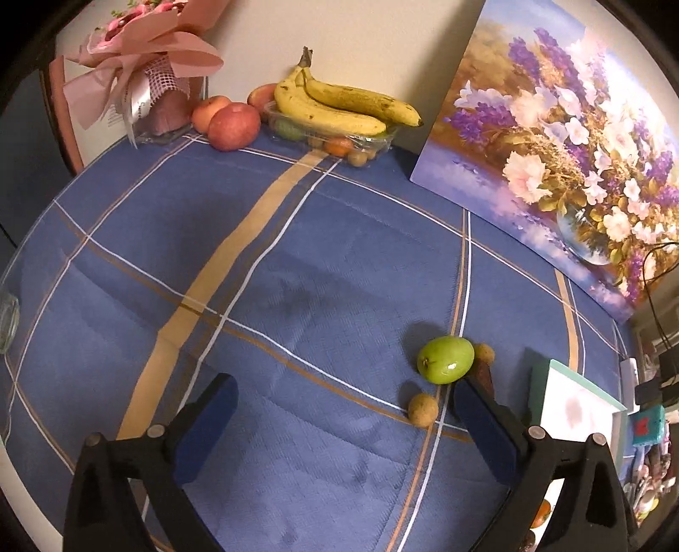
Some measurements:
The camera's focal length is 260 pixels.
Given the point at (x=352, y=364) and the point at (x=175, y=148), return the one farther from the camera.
The point at (x=175, y=148)
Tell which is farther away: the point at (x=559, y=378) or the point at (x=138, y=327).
The point at (x=559, y=378)
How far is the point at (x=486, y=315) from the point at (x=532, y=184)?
21.4cm
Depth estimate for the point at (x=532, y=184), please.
27.2cm
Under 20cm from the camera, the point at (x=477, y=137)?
No
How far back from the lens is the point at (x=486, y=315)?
25.3cm
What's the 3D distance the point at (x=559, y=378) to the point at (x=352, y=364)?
26.4cm
